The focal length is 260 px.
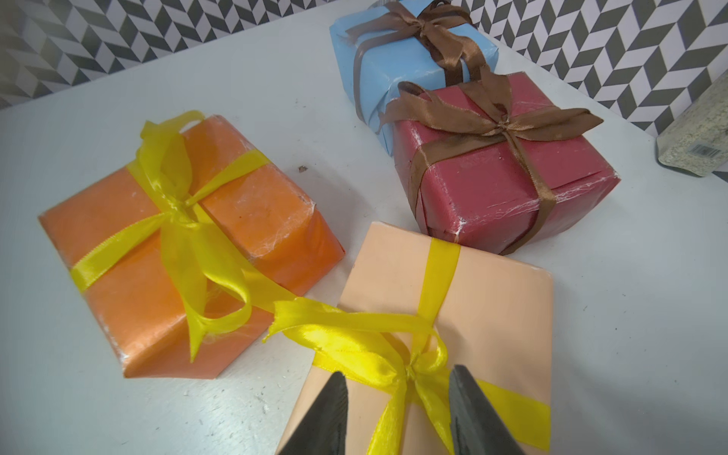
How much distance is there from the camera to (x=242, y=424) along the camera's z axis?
0.180 m

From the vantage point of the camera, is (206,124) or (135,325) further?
(206,124)

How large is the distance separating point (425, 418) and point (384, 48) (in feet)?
0.979

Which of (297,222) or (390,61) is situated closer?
(297,222)

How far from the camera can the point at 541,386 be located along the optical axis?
13.9cm

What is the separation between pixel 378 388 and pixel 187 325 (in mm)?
114

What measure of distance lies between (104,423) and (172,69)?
1.479ft

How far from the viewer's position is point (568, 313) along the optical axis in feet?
0.718

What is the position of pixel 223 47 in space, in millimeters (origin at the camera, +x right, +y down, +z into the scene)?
(-261, -296, 431)

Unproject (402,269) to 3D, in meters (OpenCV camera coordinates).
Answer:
(0.018, 0.022, 0.173)

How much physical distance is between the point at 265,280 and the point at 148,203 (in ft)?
0.345

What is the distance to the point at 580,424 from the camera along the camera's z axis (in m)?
0.181

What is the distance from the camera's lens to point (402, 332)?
0.478 feet

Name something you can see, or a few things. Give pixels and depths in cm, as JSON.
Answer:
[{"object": "brown ribbons", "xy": [501, 122], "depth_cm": 20.2}, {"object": "orange box", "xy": [130, 283], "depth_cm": 15.3}, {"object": "table", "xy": [276, 79], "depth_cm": 38.3}, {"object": "yellow ribbons", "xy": [355, 338], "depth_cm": 13.2}, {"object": "peach box", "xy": [501, 315], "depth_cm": 15.6}]

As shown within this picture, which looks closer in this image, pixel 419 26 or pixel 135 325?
pixel 135 325

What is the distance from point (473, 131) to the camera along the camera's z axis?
0.198 m

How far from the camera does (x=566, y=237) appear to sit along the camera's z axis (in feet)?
0.836

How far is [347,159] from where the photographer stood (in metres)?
0.299
